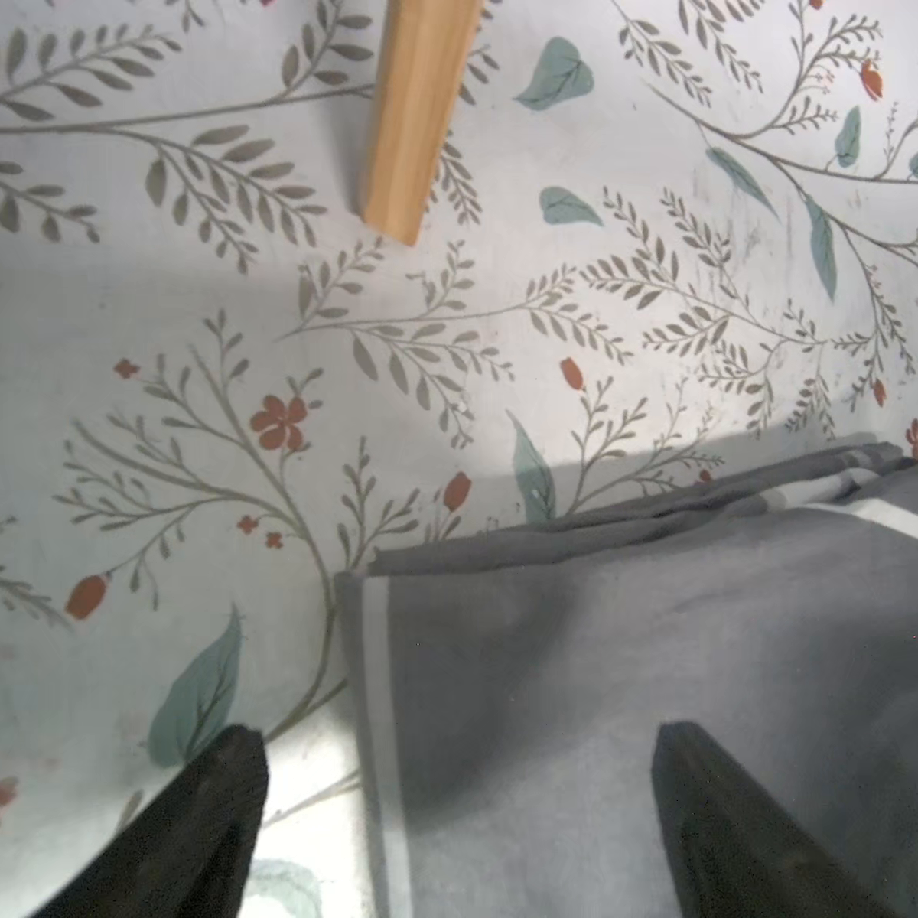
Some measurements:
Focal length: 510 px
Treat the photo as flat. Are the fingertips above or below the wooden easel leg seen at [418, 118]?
below
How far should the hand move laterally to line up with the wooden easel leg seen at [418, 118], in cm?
left: 0.7 cm
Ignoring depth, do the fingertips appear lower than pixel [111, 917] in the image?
no
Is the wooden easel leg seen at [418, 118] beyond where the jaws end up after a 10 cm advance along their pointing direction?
no
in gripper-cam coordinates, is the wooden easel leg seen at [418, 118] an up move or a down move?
up
